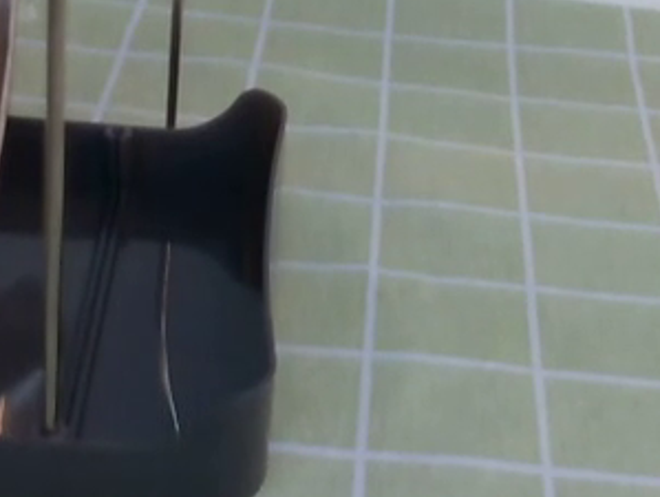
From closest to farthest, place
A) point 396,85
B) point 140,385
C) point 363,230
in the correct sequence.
1. point 140,385
2. point 363,230
3. point 396,85

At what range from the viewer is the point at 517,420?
1.223 ft

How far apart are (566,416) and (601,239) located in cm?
9.3

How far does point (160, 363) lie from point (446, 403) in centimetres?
8.2

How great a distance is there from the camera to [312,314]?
1.313 ft

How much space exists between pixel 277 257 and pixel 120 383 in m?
0.073

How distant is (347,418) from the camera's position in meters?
0.366

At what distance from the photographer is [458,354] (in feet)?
1.292

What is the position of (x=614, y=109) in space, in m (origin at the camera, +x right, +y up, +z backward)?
(0.110, 0.054, -0.523)

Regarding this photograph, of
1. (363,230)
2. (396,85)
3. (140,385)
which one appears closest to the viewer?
(140,385)

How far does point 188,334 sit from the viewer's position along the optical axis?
15.37 inches

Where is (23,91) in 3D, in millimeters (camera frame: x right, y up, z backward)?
(-107, 54, -484)

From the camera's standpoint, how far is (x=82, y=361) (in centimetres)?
37.6

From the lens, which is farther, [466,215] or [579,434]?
[466,215]

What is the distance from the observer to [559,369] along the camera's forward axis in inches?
15.46

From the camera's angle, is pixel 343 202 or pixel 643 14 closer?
pixel 343 202

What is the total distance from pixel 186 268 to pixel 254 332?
0.036 metres

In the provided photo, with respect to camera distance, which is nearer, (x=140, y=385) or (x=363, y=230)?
(x=140, y=385)

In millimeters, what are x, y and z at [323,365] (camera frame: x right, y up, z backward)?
(-2, -33, -382)

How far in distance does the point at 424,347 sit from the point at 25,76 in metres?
0.190

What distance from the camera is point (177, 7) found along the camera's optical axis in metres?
0.535

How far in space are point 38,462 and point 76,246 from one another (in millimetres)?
110

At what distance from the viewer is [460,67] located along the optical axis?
0.536 metres
